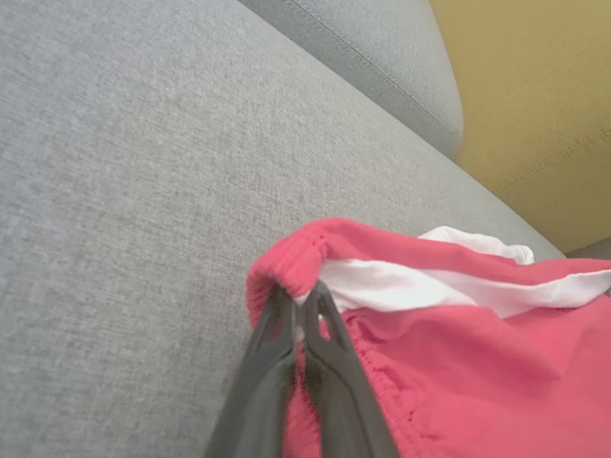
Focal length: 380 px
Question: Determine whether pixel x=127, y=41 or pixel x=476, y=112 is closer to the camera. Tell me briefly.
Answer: Pixel x=127, y=41 sits closer.

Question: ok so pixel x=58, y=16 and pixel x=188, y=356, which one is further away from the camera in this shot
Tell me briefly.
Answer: It would be pixel x=58, y=16.

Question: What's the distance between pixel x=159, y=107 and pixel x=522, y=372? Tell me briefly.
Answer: roughly 18.4 cm

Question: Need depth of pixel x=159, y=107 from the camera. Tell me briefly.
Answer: Roughly 15.6 cm from the viewpoint.

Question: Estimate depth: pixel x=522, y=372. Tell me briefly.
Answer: That's 15.4 cm.

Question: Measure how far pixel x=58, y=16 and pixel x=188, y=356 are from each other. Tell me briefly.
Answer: Estimated: 13.8 cm.

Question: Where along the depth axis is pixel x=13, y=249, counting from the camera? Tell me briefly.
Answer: Close to 9.9 cm.

